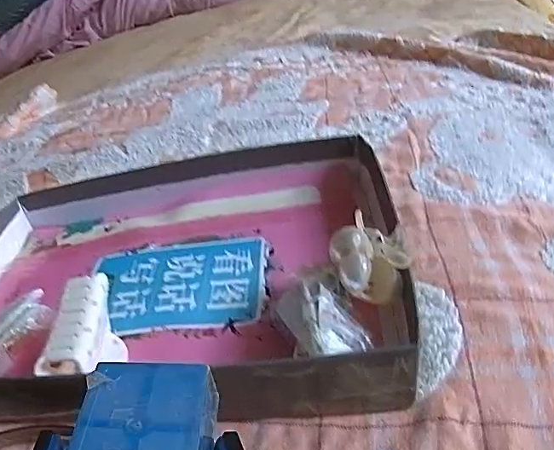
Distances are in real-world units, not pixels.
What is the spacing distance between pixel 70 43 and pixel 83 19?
8.6 cm

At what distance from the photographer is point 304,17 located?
1043 mm

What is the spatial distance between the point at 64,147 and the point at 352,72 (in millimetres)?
382

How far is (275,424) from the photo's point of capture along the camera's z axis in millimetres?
233

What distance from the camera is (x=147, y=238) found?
38.5 cm

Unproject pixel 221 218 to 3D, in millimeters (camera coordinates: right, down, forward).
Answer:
(-42, -5, 396)

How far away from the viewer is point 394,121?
1.650ft

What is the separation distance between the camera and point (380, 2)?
1.062 m

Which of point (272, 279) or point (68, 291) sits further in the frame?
point (272, 279)

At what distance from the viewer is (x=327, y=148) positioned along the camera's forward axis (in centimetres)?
40.6

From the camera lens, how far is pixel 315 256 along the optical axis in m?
0.335

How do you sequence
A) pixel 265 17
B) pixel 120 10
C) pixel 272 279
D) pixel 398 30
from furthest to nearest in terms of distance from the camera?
pixel 120 10 → pixel 265 17 → pixel 398 30 → pixel 272 279

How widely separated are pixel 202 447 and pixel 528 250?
0.268 metres

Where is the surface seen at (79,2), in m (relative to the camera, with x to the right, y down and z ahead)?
(-0.544, -0.695, 1.410)

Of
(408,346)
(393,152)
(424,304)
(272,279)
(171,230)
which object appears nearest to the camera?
(408,346)

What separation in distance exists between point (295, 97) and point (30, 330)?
423 mm

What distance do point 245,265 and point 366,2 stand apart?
0.942 m

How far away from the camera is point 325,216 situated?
0.375 metres

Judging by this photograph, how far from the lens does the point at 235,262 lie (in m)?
0.340

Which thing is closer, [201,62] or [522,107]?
[522,107]

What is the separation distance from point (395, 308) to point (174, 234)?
0.192 meters

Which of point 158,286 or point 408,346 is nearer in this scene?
point 408,346

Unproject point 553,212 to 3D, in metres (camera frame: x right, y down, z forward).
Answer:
(0.198, -0.017, 0.335)
